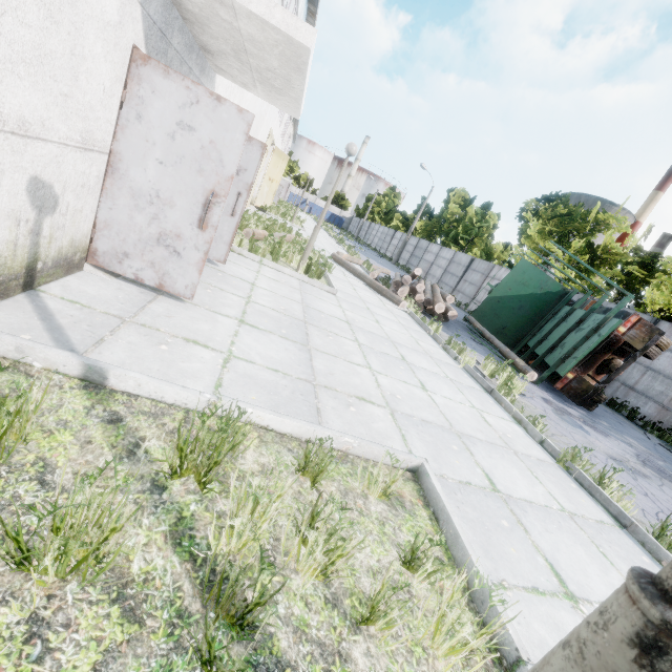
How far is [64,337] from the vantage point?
2.65 metres

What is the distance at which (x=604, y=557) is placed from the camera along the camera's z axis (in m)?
3.29

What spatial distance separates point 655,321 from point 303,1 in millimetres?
17542

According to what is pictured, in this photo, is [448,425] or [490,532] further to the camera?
[448,425]

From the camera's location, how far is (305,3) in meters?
11.8

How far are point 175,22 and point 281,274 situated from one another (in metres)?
4.83

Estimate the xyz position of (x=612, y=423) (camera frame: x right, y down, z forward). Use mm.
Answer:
(8222, 2605, 9984)

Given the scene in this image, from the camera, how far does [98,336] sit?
2.85 metres

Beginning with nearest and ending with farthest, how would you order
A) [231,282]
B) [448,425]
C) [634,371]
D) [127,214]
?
[127,214], [448,425], [231,282], [634,371]

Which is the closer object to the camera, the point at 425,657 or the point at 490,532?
the point at 425,657

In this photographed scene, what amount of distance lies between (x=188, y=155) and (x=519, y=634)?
482cm

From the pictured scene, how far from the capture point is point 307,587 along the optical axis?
1.59 m

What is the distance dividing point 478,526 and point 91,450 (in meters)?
2.92

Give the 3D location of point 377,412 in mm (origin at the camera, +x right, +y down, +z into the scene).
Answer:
(481, 883, 3898)

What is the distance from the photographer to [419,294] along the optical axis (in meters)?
12.5

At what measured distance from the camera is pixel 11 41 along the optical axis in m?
1.97

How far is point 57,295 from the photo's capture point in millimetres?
3121

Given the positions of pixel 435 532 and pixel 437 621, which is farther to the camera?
pixel 435 532

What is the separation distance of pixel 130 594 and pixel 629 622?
1709 mm

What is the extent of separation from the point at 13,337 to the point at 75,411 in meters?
0.68

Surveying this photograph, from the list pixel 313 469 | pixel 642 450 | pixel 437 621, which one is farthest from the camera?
pixel 642 450

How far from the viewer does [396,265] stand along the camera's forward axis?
37.6 meters

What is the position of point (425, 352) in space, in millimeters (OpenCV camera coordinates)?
(2017, 366, 7551)
